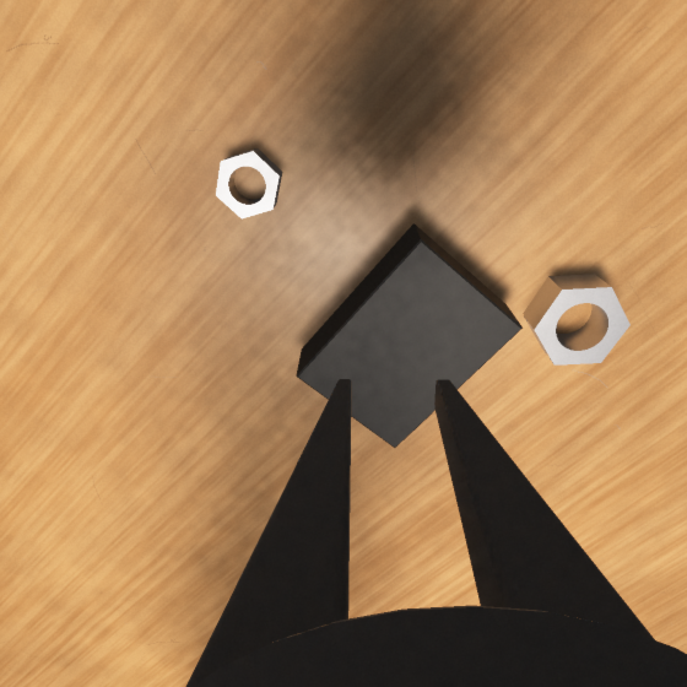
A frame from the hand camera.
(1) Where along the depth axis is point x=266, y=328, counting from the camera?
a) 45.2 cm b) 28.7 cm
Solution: b
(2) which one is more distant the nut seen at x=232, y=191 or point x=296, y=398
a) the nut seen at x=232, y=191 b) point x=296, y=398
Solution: b
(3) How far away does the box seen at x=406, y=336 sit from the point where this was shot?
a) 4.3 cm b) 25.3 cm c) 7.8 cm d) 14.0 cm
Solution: b
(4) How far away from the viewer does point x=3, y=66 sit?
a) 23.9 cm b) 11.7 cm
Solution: a
